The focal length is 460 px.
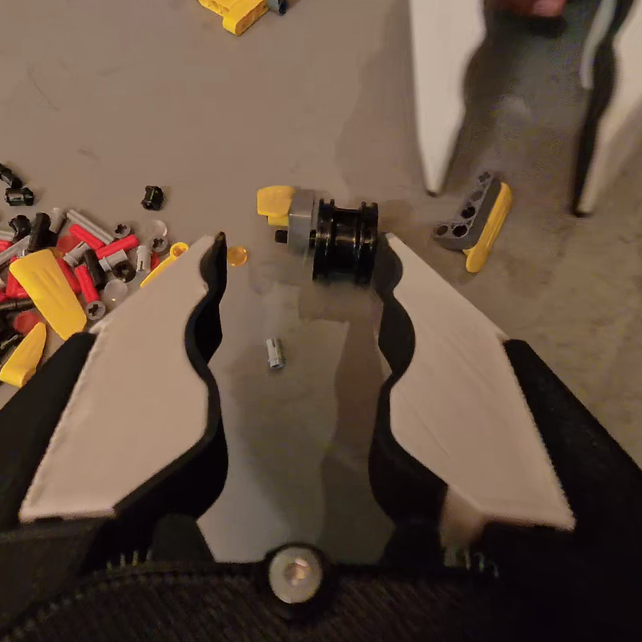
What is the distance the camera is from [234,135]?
7.70 inches

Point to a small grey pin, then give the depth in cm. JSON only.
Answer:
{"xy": [275, 353], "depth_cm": 16.2}

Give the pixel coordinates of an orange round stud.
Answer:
(237, 256)

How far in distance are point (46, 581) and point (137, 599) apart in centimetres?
1.4

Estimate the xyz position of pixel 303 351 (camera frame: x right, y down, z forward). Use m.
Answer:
(-0.007, 0.009, 0.168)

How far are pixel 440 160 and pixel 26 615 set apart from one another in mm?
151

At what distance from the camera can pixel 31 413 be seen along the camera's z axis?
0.075m

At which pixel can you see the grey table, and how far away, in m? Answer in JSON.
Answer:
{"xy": [110, 89], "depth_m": 0.201}

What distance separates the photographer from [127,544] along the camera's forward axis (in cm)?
6.5

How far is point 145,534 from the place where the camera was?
0.066 meters

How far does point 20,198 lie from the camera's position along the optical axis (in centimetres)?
17.5

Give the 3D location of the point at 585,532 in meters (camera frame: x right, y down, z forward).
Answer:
(0.034, 0.027, 0.065)

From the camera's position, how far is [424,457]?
2.84 inches

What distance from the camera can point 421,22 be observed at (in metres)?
0.139

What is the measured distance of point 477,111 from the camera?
0.205 metres
